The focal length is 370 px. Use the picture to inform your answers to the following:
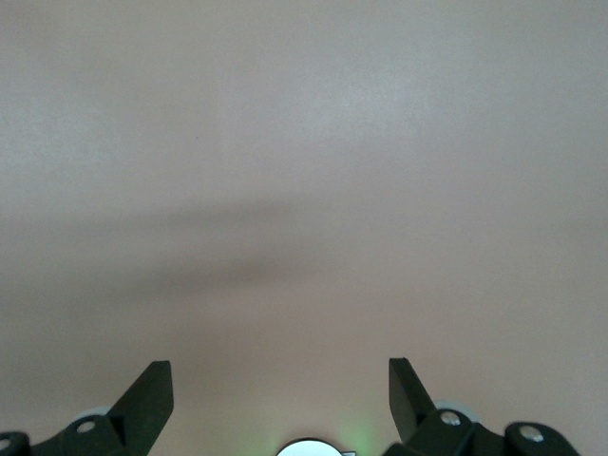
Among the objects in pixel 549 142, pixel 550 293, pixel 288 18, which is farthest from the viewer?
pixel 550 293

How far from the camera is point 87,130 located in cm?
58.1

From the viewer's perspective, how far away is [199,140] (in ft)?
1.920

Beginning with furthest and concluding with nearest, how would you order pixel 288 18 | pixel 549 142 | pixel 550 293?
pixel 550 293, pixel 549 142, pixel 288 18

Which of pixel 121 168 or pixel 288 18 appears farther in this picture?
pixel 121 168

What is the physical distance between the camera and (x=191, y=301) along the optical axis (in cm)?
64.2

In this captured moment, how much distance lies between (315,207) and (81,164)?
1.272 ft

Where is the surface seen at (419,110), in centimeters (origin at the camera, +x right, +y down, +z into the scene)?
(17.9, -18.8, 57.8)

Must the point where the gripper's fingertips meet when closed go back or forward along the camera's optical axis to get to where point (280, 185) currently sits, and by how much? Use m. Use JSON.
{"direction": "forward", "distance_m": 0.437}

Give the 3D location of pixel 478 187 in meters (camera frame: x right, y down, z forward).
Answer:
(0.284, -0.069, 0.605)

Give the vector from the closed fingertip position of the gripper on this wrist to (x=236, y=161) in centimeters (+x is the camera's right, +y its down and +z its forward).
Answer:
(-10.2, -16.9, 42.9)

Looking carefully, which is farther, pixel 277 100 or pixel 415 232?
pixel 415 232

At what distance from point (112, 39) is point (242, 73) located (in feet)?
0.665

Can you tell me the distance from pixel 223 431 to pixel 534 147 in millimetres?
748

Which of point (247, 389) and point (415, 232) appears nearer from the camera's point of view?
point (415, 232)

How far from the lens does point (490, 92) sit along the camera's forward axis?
0.573 metres

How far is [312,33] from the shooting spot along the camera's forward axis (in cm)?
55.4

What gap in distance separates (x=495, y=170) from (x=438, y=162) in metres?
0.096

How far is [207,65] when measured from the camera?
56.2 cm

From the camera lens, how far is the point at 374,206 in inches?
24.01

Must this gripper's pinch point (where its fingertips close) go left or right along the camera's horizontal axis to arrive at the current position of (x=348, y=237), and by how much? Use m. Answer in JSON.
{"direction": "right", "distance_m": 0.081}

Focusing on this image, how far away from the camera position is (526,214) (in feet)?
2.016

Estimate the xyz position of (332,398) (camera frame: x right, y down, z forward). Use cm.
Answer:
(5.0, 31.6, 68.4)

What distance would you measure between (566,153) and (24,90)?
34.25 inches

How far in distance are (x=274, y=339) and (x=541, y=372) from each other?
49.7 centimetres

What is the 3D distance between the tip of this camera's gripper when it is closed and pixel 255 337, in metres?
0.518

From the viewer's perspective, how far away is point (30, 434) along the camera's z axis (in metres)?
0.691
